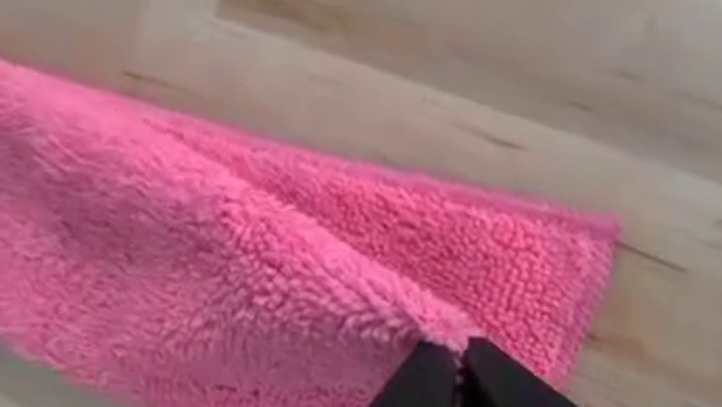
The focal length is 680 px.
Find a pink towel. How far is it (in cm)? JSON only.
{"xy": [224, 270], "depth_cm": 15.9}
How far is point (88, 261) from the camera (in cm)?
17.5
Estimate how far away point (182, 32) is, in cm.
18.6
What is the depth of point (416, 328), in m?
0.141
